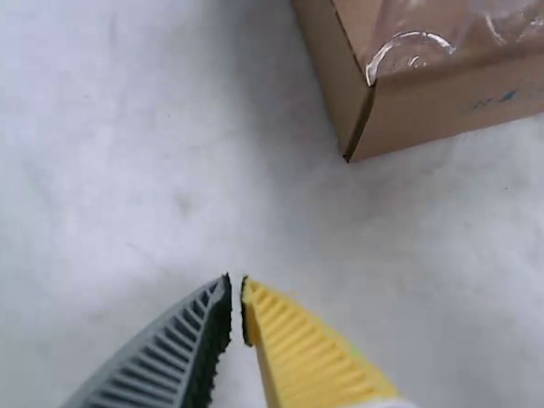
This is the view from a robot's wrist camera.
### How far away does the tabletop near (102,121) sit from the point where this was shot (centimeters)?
It's 18.7 centimeters away.

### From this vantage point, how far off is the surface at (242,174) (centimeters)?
About 17.8 centimeters from the camera.

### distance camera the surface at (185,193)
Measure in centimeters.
It's about 17.8 centimeters away.

